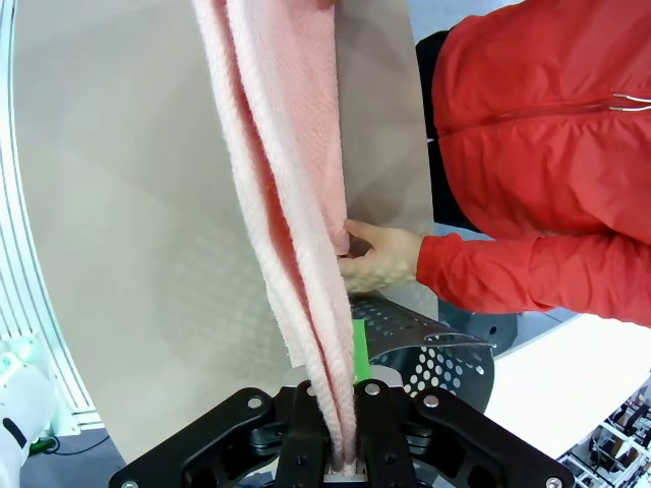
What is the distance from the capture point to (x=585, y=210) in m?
0.343

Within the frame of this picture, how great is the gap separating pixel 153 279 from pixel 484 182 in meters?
0.488

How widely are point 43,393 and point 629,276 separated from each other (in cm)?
94.8

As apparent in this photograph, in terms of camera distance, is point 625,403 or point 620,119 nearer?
point 620,119

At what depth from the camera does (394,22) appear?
0.483m

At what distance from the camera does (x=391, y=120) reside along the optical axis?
1.693 ft

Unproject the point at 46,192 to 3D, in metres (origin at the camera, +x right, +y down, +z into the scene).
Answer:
(-0.380, -0.078, 0.391)

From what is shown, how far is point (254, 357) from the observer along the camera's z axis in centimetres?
53.3

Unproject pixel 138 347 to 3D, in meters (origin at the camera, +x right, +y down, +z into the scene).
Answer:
(-0.274, 0.141, 0.476)

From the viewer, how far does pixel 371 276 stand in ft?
1.477

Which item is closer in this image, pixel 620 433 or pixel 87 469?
pixel 87 469

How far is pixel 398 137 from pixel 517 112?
187 millimetres

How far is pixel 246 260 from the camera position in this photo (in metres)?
0.498

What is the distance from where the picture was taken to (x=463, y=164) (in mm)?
523

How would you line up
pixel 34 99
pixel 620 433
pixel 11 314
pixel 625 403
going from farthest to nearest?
pixel 625 403
pixel 620 433
pixel 11 314
pixel 34 99

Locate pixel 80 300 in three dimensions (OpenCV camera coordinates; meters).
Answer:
(-0.348, 0.071, 0.436)

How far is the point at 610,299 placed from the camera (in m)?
0.330

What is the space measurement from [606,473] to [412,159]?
161.97 inches

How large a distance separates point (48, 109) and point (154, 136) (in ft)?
0.552

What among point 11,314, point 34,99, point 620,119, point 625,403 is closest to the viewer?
point 620,119

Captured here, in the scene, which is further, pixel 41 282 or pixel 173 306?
pixel 41 282

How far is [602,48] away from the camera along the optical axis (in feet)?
0.830

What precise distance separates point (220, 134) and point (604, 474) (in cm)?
431.8
